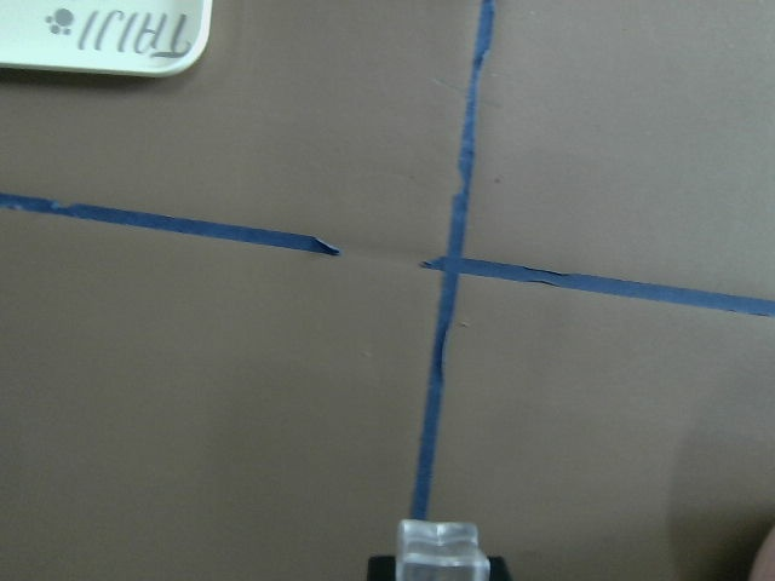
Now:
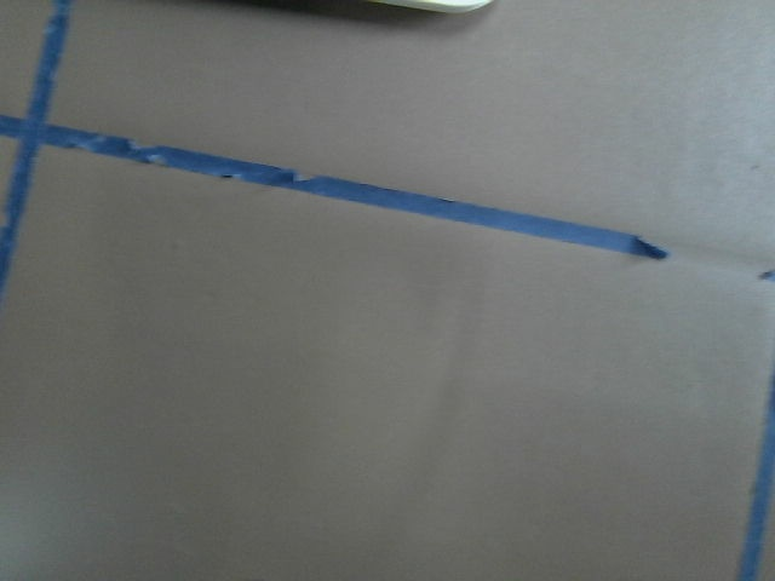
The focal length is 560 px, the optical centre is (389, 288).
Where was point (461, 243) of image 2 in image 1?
[179, 249]
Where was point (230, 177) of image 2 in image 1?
[13, 208]
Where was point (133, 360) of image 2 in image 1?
out of view
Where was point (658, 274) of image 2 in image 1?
[333, 266]
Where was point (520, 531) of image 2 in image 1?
[223, 469]
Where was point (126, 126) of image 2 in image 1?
out of view
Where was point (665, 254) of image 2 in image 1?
[338, 251]
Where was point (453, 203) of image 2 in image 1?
[173, 219]
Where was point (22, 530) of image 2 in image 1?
out of view
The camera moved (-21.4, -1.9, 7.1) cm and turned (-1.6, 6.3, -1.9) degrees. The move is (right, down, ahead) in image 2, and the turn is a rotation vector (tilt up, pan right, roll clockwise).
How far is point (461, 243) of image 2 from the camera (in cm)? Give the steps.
Same point in image 1: (179, 249)
Lens distortion: small
With the camera's turn undone = (179, 249) rotated by (1.6, -6.3, 1.9) degrees = (107, 223)
Shift in x = 107 - 461 = -354 px
Pixels from centre = 107 - 389 = -282 px
Depth = (focal length · move right - pixels from centre · move ahead) / shift = (560 · (-21.4) - (-282) · 7.1) / (-354) = (-11984 - (-2002.2)) / (-354) = -9981.8 / (-354) = 28.2 cm
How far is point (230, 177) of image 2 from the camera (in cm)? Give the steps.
Same point in image 1: (13, 208)
Lens distortion: small
With the camera's turn undone = (13, 208) rotated by (1.6, -6.3, 1.9) degrees = (-83, 170)
Shift in x = -83 - 230 = -313 px
Pixels from centre = -83 - 389 = -472 px
Depth = (focal length · move right - pixels from centre · move ahead) / shift = (560 · (-21.4) - (-472) · 7.1) / (-313) = (-11984 - (-3351.2)) / (-313) = -8632.8 / (-313) = 27.6 cm
